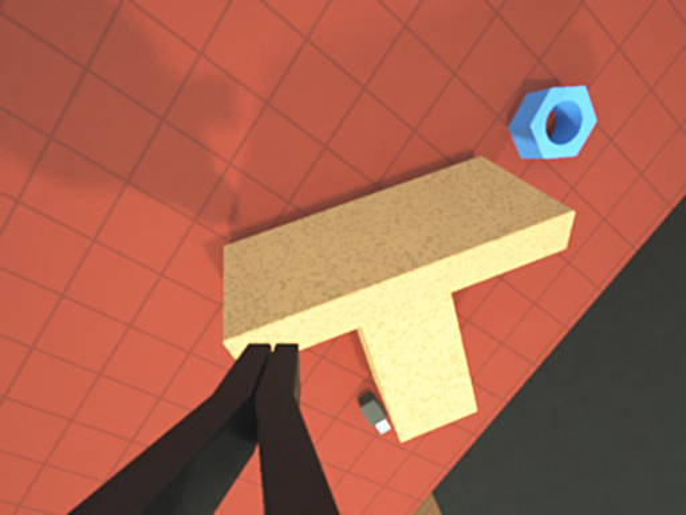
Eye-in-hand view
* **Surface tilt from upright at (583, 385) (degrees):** 0
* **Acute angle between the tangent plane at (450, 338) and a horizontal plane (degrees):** 0
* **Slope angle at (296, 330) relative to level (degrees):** 20
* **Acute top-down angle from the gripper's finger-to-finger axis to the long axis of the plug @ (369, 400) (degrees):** 61
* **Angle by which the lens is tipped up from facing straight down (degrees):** 20
